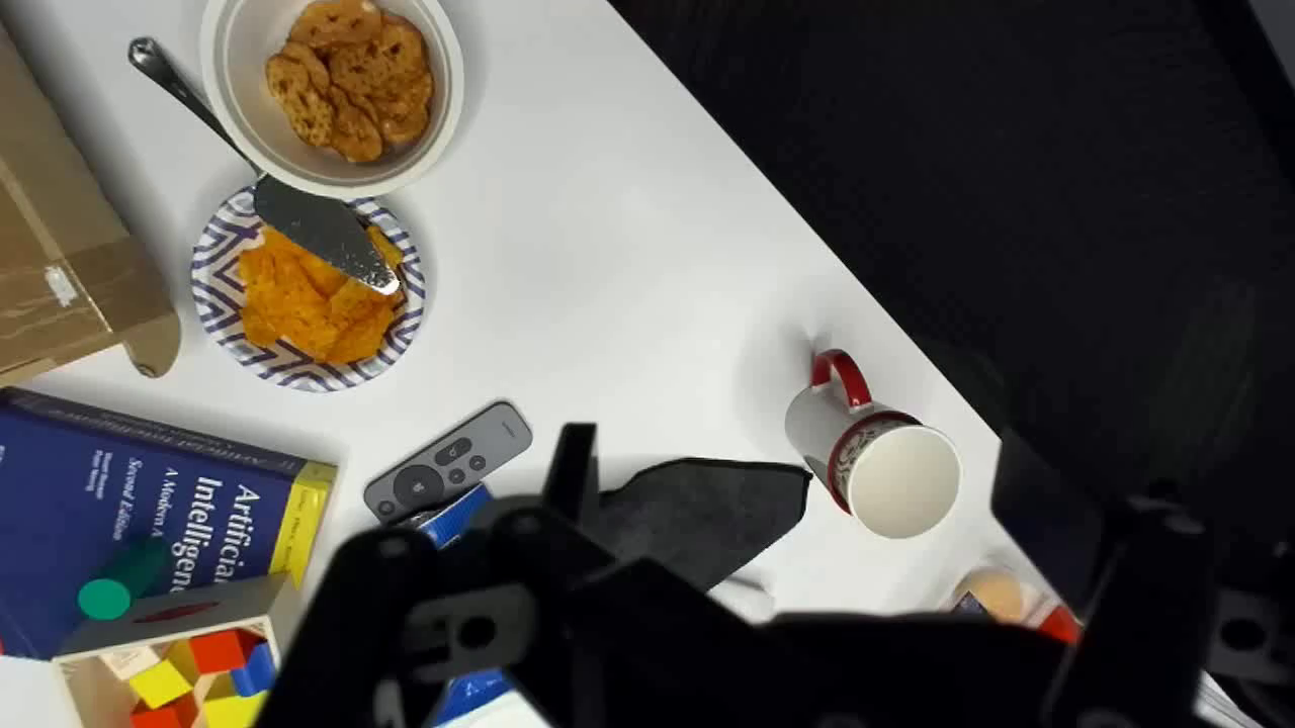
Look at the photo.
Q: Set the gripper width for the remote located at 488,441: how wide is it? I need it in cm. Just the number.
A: 4.8
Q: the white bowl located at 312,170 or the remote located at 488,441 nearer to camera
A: white bowl
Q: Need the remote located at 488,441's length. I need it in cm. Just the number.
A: 14.1
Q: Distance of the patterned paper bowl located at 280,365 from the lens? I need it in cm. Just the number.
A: 53.7
